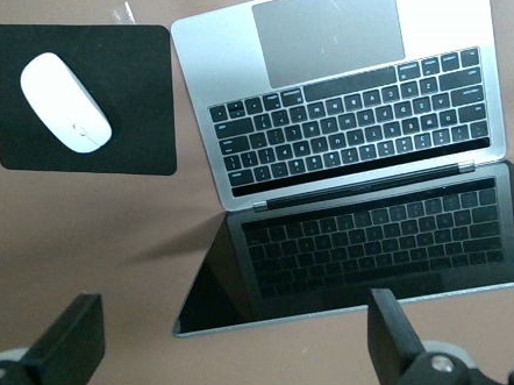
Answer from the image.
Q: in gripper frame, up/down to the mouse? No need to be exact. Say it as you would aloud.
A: Three inches up.
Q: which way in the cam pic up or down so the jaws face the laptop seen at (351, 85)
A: Up.
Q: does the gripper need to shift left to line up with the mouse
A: Yep.
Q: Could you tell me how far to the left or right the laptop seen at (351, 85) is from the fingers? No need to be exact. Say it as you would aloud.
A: Four inches right.
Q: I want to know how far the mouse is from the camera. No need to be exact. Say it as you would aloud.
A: Eighteen inches.
